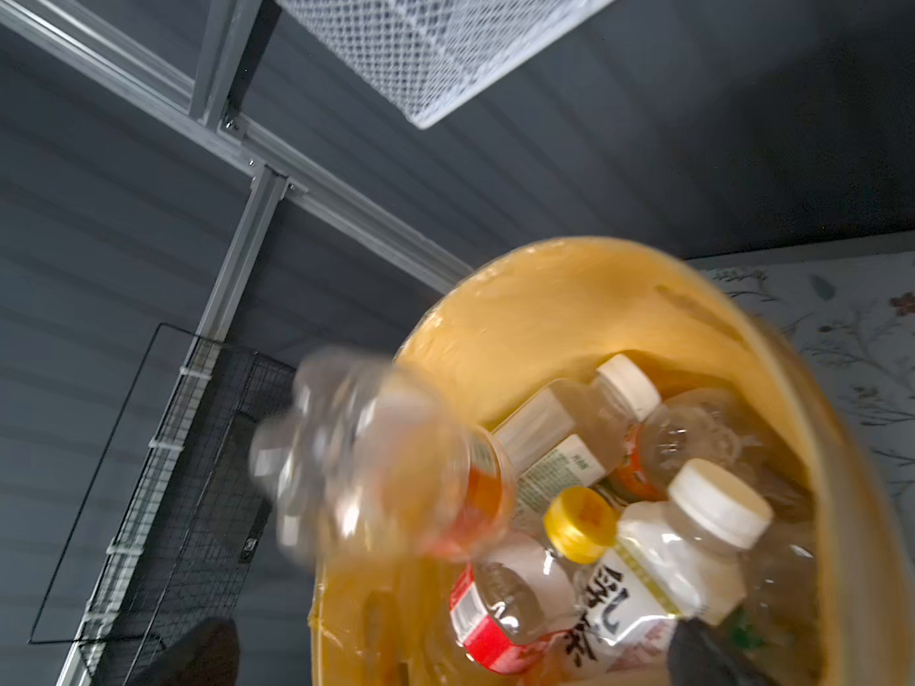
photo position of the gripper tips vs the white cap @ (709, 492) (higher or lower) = lower
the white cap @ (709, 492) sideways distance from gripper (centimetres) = 11 right
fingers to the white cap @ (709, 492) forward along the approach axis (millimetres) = 91
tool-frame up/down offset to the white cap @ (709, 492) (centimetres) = 4 down
